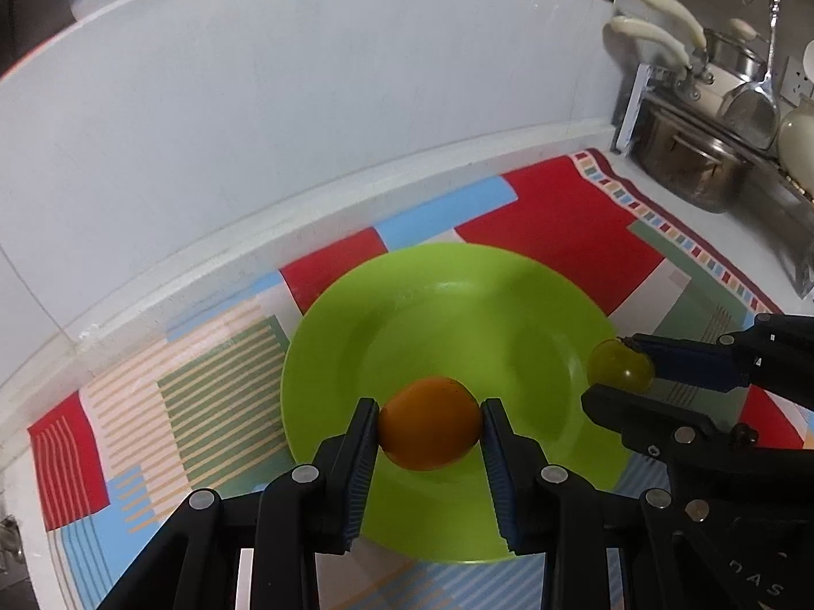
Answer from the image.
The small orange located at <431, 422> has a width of 3.2 centimetres.
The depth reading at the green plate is 24.3 centimetres.
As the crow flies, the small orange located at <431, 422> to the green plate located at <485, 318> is 15.0 centimetres.
